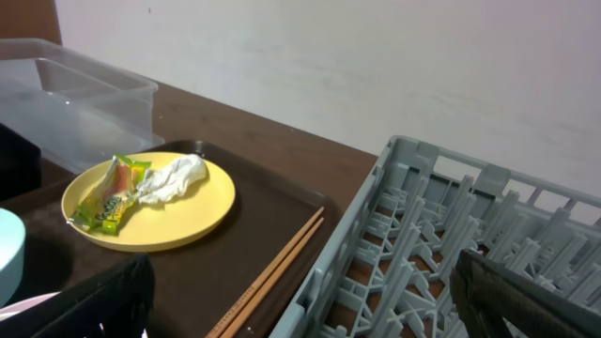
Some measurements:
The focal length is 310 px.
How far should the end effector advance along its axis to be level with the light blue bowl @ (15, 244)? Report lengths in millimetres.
114
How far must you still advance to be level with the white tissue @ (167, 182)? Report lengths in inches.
10.4
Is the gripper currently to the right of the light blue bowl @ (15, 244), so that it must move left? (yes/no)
yes
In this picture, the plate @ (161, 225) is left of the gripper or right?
left
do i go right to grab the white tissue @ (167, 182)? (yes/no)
no
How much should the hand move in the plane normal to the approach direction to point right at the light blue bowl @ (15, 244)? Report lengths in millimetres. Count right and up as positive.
-219, -80
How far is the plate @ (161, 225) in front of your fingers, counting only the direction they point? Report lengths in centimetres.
20.4
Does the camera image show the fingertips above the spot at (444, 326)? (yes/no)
yes
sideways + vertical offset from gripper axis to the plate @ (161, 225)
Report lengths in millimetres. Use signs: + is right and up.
-151, -126
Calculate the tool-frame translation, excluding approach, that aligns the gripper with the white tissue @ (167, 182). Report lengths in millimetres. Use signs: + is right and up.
-164, -103
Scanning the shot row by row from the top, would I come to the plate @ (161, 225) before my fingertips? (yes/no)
yes
